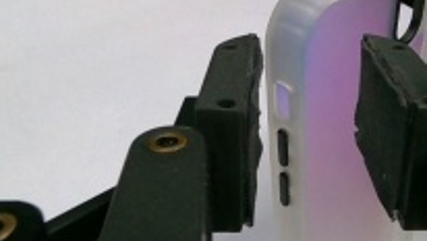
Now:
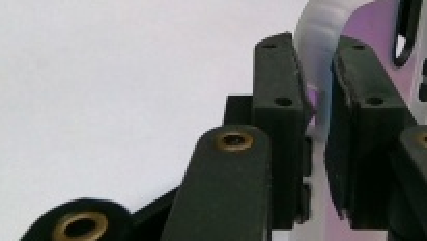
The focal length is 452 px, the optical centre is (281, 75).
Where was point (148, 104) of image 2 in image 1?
[117, 98]
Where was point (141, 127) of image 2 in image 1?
[110, 123]
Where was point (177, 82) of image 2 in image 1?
[147, 70]
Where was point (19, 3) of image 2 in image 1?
out of view
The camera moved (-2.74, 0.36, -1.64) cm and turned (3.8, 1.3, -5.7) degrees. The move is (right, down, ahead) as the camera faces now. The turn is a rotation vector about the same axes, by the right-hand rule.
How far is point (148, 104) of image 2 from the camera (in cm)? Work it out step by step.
Match in image 1: (117, 98)
Lens distortion: small
Corrected for the turn = (117, 98) rotated by (-3.8, -1.3, 5.7) degrees = (102, 111)
Parallax in x = 102 - 148 = -46 px
Pixels from centre = 102 - 281 = -179 px
Depth = (focal length * move right - pixels from centre * move ahead) / parallax = (452 * (-2.74) - (-179) * (-1.64)) / (-46) = (-1238.48 - 293.56) / (-46) = -1532.04 / (-46) = 33.3 cm
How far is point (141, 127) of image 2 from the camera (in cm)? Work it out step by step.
Match in image 1: (110, 123)
Lens distortion: small
Corrected for the turn = (110, 123) rotated by (-3.8, -1.3, 5.7) degrees = (91, 136)
Parallax in x = 91 - 141 = -50 px
Pixels from centre = 91 - 281 = -190 px
Depth = (focal length * move right - pixels from centre * move ahead) / parallax = (452 * (-2.74) - (-190) * (-1.64)) / (-50) = (-1238.48 - 311.6) / (-50) = -1550.08 / (-50) = 31.0 cm
